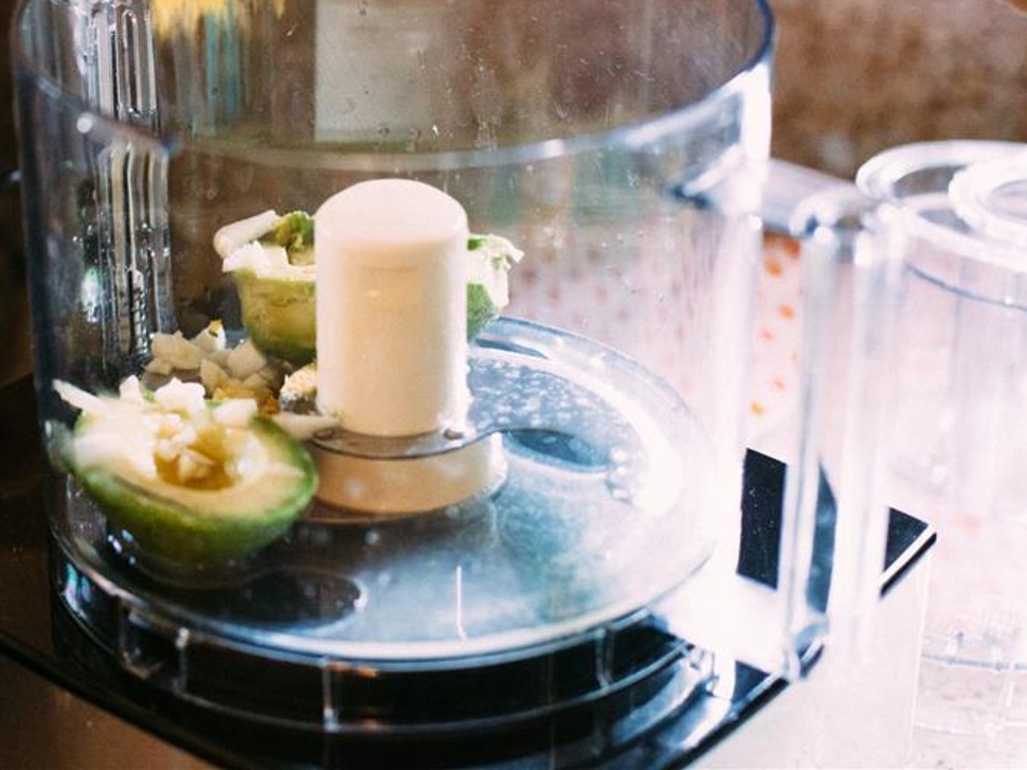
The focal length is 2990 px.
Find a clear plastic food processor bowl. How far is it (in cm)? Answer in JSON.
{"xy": [544, 393], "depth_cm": 84.3}
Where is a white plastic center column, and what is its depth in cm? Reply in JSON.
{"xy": [397, 343], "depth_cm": 77.4}
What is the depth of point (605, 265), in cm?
86.7
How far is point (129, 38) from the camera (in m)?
0.88
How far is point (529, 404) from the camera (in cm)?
83.6
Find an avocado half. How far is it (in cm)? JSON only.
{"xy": [193, 473], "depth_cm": 76.4}
